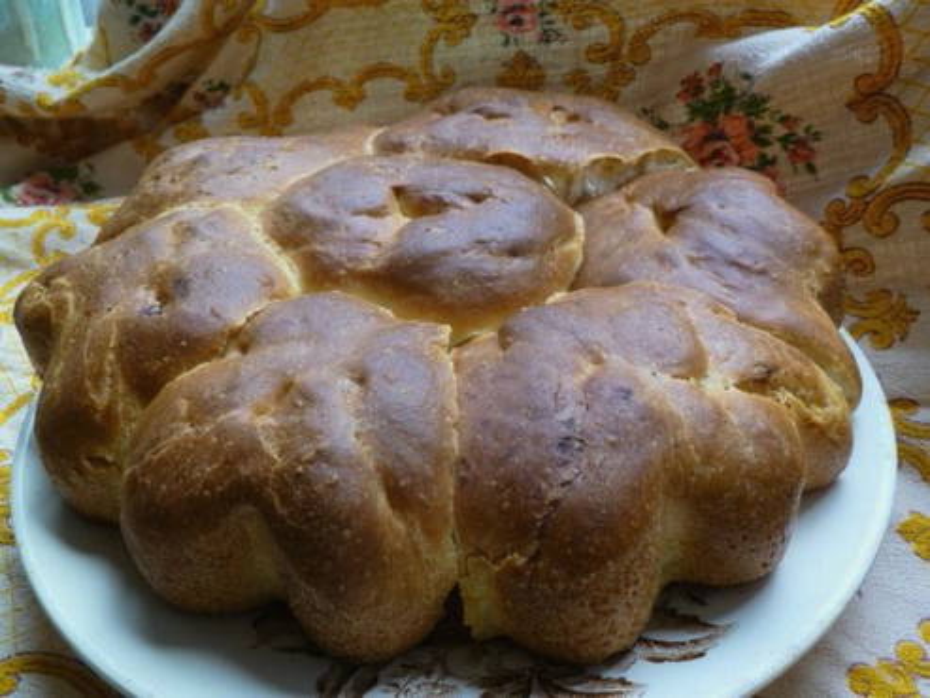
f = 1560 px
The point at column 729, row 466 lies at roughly 18.3 in from the camera.
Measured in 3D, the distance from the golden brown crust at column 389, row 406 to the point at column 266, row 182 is 5.3 in.
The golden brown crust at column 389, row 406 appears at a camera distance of 18.1 in.
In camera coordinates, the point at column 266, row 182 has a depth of 22.0 in.
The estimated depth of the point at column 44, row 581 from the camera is 19.3 in.
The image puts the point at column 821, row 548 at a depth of 19.5 in.
